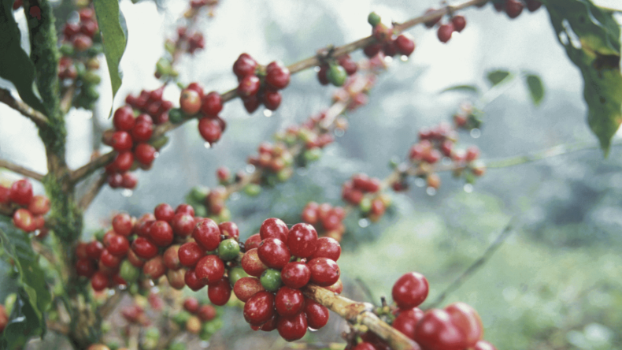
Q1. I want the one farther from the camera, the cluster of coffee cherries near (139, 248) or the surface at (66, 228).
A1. The surface at (66, 228).

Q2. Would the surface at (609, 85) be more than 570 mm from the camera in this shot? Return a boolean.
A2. False

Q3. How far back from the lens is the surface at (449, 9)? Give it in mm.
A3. Roughly 285 mm.

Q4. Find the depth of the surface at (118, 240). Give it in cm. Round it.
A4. Roughly 27 cm.

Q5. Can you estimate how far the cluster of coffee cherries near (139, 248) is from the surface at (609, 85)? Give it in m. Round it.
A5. Roughly 0.27 m.

